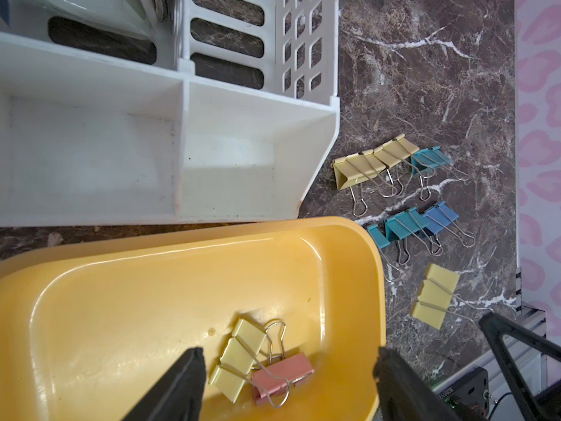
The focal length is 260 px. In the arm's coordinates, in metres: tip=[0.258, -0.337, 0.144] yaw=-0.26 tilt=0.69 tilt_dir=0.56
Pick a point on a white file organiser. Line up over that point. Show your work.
White file organiser: pixel (86, 142)
Going straight down, the gripper lands at: (211, 286)
Offset right in the picture ≈ -0.075 m
Offset up in the picture ≈ 0.090 m
Picture right, in the arm's axes = (cos(yaw), sin(yaw)) = (cos(-0.26), sin(-0.26)) = (0.966, -0.257)
Picture up, in the arm's axes = (-sin(yaw), cos(yaw)) = (0.257, 0.966)
Move = offset right × picture right + offset up × picture up = -0.075 × (0.966, -0.257) + 0.090 × (0.257, 0.966) = (-0.049, 0.106) m
Goal = tip + move = (0.258, -0.337) + (-0.049, 0.106) = (0.209, -0.231) m
Length of the move = √((-0.049)² + 0.106²) = 0.117 m
Lined up before moving (within 0.02 m)? 0.117 ≥ 0.02, so no
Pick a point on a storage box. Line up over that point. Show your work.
Storage box: pixel (106, 325)
Going straight down, the gripper lands at: (211, 286)
Offset right in the picture ≈ -0.068 m
Offset up in the picture ≈ -0.017 m
Picture right, in the arm's axes = (cos(yaw), sin(yaw)) = (cos(-0.26), sin(-0.26)) = (0.966, -0.257)
Picture up, in the arm's axes = (-sin(yaw), cos(yaw)) = (0.257, 0.966)
Move = offset right × picture right + offset up × picture up = -0.068 × (0.966, -0.257) + (-0.017) × (0.257, 0.966) = (-0.070, 0.001) m
Goal = tip + move = (0.258, -0.337) + (-0.070, 0.001) = (0.188, -0.336) m
Length of the move = √((-0.070)² + 0.001²) = 0.070 m
Lined up before moving (within 0.02 m)? 0.070 ≥ 0.02, so no
